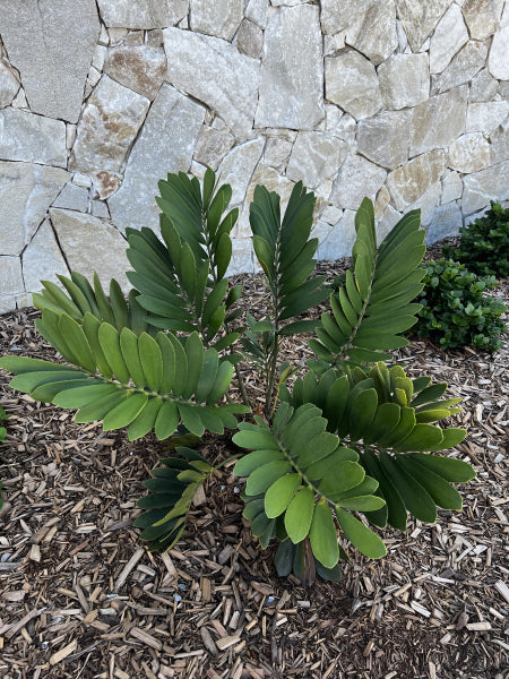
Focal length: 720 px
1. Need depth of the light-colored rock at (156, 157) from the camera.
About 2.06 m
2. distance camera the spot at pixel (428, 106)
About 2.52 m
3. Depth to the spot at pixel (45, 441), please.
About 1.71 m
